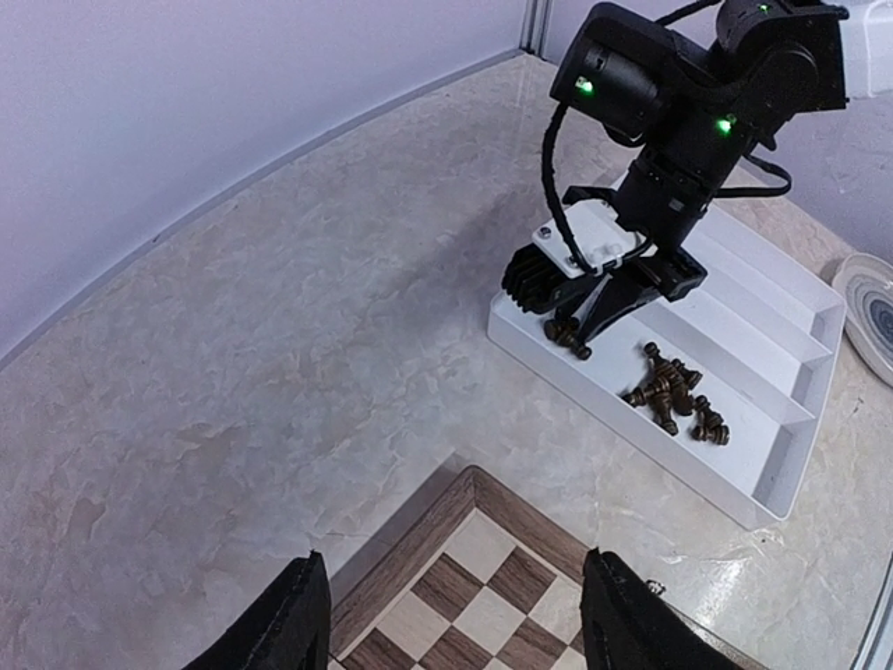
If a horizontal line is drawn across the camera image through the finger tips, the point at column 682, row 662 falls below it.
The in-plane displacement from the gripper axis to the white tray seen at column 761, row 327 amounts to 28.9 centimeters to the right and 7.8 centimeters down.
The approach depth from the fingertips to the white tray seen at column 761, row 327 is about 29.3 centimeters.
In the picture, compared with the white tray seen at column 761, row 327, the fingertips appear lower.
